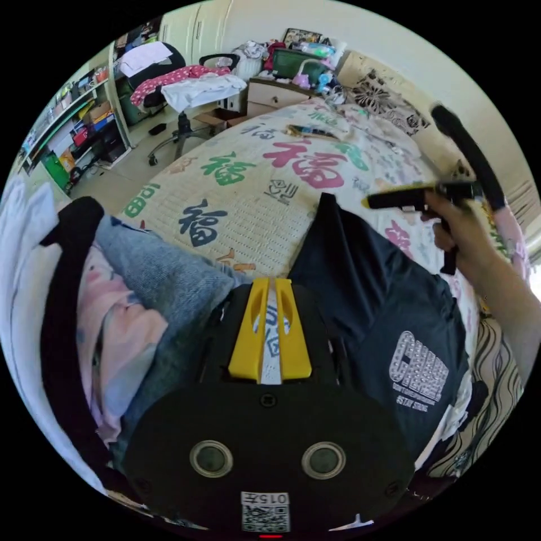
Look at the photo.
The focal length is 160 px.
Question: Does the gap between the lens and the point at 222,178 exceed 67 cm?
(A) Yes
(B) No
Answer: (B)

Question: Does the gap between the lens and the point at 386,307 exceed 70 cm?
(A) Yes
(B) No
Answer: (B)

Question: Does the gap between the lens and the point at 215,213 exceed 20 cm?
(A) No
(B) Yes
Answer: (B)

